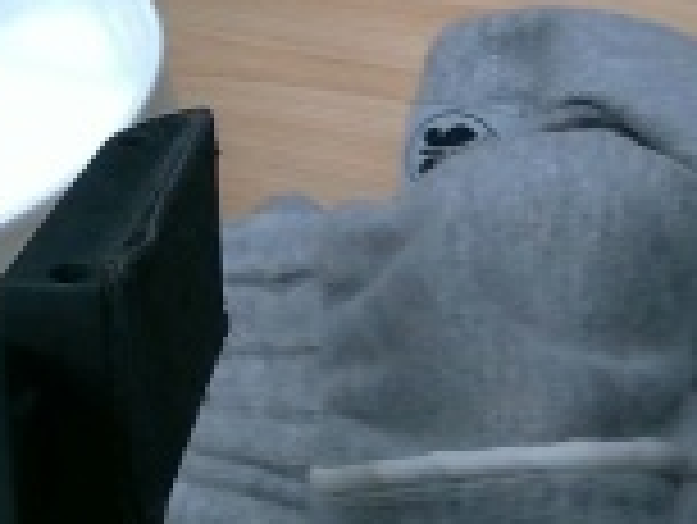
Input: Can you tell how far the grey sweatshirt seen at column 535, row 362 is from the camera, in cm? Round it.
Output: Approximately 11 cm.
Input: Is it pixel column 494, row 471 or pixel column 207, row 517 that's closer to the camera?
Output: Pixel column 494, row 471.
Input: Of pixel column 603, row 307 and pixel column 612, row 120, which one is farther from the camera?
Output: Pixel column 612, row 120.
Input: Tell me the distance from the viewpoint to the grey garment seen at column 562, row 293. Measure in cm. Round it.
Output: Approximately 12 cm.
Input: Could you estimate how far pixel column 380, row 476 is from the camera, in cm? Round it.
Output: Approximately 11 cm.
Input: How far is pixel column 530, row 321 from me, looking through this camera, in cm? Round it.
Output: Approximately 12 cm.
